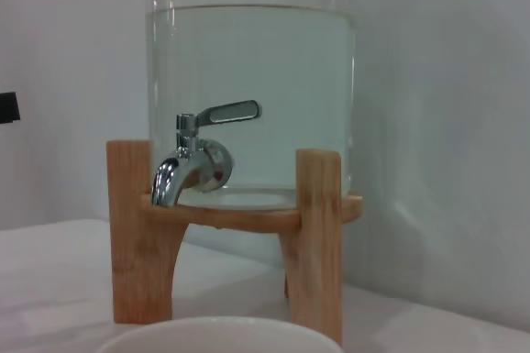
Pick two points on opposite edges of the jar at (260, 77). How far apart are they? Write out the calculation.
Physical size ≈ 14.3 cm
Edges: (149, 77), (352, 77)
Apparent size = 352 - 149 = 203 px
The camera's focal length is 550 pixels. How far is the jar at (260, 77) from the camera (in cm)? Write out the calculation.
Distance = focal length · physical size / apparent size = 550 · 14.3 / 203 = 38.7 cm
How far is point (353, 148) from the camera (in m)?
0.539
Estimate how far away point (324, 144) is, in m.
0.373
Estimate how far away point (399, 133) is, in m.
0.505
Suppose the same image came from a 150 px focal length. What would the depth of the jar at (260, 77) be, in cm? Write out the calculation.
Distance = focal length · physical size / apparent size = 150 · 14.3 / 203 = 10.6 cm
